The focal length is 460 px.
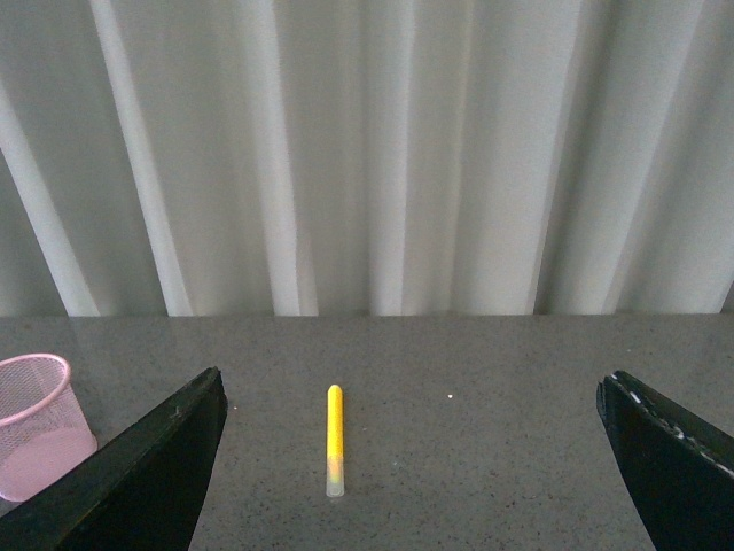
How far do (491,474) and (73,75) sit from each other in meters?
0.632

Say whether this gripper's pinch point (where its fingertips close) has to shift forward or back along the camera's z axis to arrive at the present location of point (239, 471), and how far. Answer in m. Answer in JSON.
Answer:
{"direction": "forward", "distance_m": 0.315}

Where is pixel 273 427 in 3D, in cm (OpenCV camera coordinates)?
(-9.5, 14.8, 46.2)

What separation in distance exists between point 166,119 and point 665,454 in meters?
0.570

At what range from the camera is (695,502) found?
73mm

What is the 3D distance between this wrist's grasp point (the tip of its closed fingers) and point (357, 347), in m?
0.486

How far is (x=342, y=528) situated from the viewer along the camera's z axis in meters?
0.365

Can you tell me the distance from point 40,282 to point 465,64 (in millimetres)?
677

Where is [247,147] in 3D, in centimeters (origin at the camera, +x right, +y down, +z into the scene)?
(-15.2, -16.8, 57.5)

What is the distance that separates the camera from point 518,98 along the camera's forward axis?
0.507m

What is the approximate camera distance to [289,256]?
0.609 m

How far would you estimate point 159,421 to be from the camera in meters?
0.079

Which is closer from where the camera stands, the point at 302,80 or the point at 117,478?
the point at 117,478

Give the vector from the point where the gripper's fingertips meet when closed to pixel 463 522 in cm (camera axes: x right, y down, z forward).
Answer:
(7.0, 17.4, 26.9)

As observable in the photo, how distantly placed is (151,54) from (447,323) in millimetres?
477

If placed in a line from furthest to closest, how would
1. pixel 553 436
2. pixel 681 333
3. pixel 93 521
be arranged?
1. pixel 681 333
2. pixel 553 436
3. pixel 93 521

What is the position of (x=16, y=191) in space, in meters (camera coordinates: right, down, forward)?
(-0.470, -0.120, 0.606)

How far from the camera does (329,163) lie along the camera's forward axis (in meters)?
0.580

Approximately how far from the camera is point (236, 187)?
61.1 cm

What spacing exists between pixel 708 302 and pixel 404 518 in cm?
54.1

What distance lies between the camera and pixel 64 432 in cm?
38.7

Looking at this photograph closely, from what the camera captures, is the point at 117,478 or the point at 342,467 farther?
the point at 342,467

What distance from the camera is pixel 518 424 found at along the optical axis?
0.460 m

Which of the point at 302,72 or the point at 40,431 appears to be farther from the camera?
the point at 302,72

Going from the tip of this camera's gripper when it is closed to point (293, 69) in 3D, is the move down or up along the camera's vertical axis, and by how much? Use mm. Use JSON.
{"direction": "up", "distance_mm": 253}

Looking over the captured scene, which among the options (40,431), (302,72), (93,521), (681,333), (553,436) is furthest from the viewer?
(681,333)

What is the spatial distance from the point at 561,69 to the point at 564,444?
0.380m
